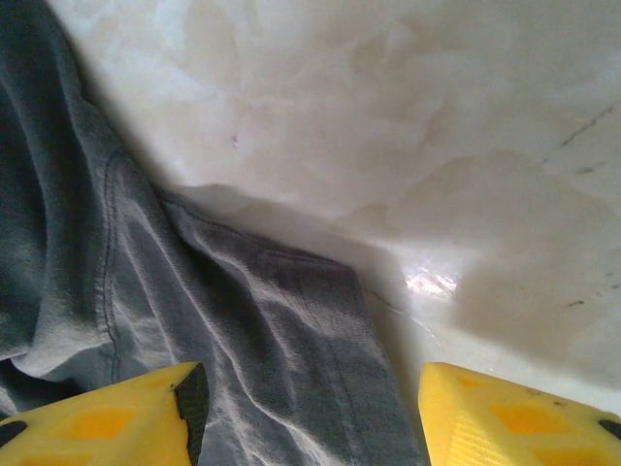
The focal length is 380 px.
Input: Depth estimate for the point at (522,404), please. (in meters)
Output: About 0.070 m.
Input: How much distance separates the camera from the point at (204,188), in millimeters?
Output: About 133 mm.
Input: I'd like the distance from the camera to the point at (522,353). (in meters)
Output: About 0.098 m.
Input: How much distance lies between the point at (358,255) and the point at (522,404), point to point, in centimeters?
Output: About 5.5 cm.
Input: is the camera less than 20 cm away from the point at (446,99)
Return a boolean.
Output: True
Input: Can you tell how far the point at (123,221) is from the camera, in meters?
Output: About 0.155 m.
